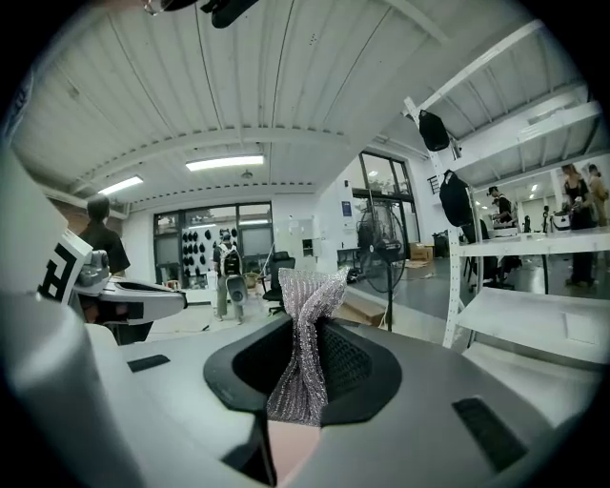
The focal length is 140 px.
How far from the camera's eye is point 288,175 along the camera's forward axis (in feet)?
10.303

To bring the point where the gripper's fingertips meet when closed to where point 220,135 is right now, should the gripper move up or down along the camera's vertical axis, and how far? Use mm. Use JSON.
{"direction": "up", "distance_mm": 1564}

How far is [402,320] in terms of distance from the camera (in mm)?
1442

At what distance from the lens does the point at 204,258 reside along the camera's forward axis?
321.2cm

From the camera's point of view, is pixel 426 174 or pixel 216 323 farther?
pixel 426 174

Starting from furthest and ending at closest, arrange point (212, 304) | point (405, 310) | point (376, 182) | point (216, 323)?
point (376, 182), point (212, 304), point (216, 323), point (405, 310)

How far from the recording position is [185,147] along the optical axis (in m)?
1.411

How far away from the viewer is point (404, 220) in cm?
467.5

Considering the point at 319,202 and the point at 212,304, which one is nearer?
the point at 212,304

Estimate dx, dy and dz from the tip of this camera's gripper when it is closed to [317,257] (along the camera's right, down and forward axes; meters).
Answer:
(0.294, 0.230, 3.177)

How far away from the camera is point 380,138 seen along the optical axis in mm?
4219

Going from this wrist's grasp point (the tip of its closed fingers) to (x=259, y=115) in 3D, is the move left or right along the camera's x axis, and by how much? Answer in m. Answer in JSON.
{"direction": "left", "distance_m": 0.589}

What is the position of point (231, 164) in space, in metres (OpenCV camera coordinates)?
(-1.104, -1.209, 1.827)

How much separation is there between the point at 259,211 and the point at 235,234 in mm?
873

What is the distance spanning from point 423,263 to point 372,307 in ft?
10.349

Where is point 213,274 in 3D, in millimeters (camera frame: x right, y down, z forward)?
(-2029, 653, 2841)

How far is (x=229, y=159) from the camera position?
1.706 metres

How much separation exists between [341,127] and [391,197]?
150.31 inches

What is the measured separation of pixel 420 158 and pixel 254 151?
7.148 metres

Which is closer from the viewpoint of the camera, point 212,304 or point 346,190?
point 212,304

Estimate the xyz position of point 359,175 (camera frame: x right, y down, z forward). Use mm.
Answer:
(1794, -2304, 4294)

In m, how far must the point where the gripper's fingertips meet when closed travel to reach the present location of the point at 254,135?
2.301

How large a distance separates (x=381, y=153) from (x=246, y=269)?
621.5 cm

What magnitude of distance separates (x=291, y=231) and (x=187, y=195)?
2.877 m

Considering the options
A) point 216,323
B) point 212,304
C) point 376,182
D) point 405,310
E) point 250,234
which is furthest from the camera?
point 376,182

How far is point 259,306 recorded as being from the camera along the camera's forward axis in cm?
267.9

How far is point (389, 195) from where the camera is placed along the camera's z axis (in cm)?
459.0
